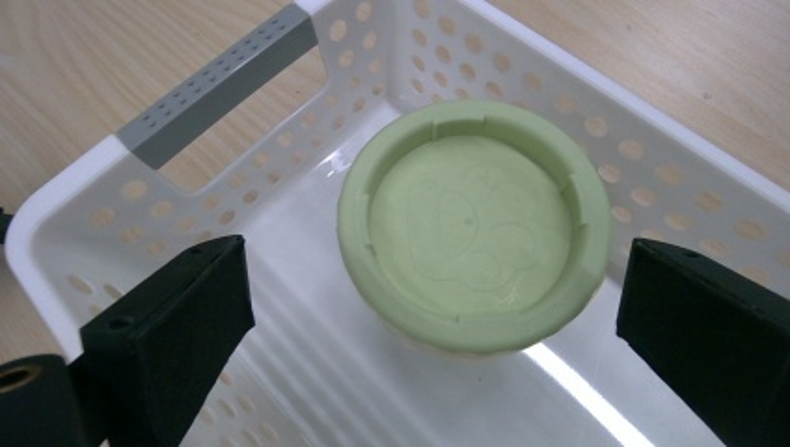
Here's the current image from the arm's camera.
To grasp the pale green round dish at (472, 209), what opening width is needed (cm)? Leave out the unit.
7.7
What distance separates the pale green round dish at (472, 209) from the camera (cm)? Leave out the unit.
12.7
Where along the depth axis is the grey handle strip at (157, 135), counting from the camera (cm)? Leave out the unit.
13.6
